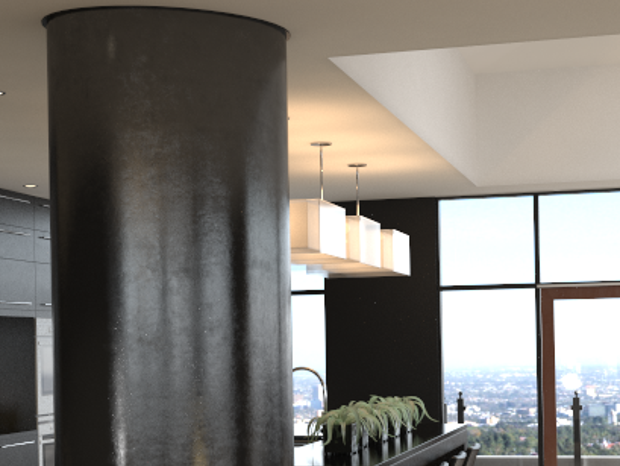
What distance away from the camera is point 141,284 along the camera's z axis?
4.40 metres

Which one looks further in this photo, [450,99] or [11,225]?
[11,225]

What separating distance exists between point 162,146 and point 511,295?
20.5 feet

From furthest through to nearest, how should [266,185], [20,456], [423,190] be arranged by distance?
1. [423,190]
2. [20,456]
3. [266,185]

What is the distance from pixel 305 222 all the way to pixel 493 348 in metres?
4.34

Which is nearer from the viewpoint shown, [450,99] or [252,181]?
[252,181]

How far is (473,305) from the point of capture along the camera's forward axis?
10392 mm

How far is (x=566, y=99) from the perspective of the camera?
9730 millimetres

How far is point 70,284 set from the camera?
444 centimetres

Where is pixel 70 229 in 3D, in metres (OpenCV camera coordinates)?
(-0.80, -0.01, 4.45)

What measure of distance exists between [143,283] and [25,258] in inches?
210

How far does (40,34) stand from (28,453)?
5.20 meters

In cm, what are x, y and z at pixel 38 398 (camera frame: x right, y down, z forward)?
(-197, 120, 960)

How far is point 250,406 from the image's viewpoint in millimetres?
4539

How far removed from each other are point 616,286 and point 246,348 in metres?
6.04

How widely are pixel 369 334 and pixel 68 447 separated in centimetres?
620

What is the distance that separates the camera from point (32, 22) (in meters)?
4.65

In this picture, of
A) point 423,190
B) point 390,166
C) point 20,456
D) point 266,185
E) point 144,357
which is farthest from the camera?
point 423,190

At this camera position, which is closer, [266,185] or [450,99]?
[266,185]

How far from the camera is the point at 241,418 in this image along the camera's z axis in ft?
14.8

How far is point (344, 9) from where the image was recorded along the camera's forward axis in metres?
4.59

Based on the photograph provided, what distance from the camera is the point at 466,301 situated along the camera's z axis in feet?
34.1

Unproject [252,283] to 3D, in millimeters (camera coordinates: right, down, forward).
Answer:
(-198, 173, 4586)
